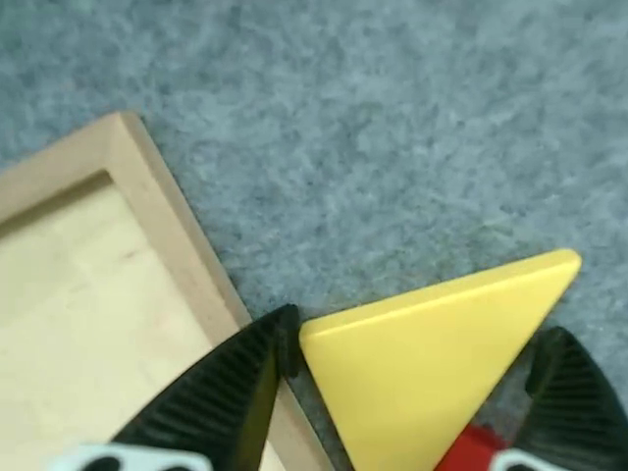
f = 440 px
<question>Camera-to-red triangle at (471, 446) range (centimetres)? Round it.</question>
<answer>12 cm</answer>
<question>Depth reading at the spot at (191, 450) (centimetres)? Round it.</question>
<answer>8 cm</answer>
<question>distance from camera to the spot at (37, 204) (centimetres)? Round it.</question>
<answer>11 cm</answer>
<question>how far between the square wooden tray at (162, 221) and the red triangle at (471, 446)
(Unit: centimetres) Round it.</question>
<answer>10 cm</answer>
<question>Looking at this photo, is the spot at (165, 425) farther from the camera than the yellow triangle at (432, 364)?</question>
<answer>No</answer>
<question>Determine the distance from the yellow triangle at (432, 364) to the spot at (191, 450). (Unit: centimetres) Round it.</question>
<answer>6 cm</answer>
